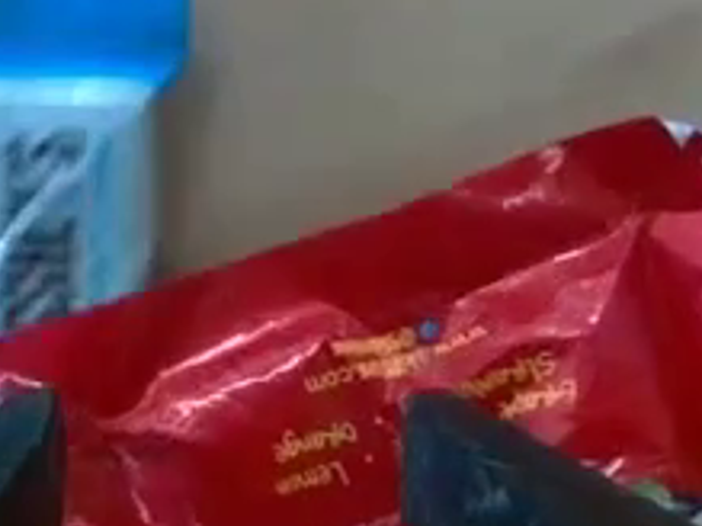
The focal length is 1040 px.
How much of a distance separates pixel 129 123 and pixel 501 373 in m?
0.05

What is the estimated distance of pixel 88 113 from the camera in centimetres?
11.0

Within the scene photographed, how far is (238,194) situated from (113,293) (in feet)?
0.06

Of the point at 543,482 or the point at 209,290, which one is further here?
the point at 209,290

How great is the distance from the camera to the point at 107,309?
10.8 cm

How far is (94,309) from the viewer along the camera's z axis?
108 millimetres

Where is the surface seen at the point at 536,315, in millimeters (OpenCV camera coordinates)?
(18, 5, 110)

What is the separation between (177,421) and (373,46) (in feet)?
0.15

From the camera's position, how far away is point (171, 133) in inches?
4.69

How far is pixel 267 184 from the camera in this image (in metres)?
0.12

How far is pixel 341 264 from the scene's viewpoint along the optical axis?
109mm

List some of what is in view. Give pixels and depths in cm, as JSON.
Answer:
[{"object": "shiny red packet", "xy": [306, 428], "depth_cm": 11.0}, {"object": "light blue-and-white wrapper", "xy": [20, 190], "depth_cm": 11.0}]

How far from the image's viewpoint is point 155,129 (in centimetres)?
11.5

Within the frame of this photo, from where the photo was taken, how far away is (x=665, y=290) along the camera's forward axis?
0.363 ft

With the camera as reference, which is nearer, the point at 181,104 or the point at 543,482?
the point at 543,482

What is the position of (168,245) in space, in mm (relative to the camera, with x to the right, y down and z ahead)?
(-22, -2, 122)

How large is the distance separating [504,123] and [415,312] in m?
0.02
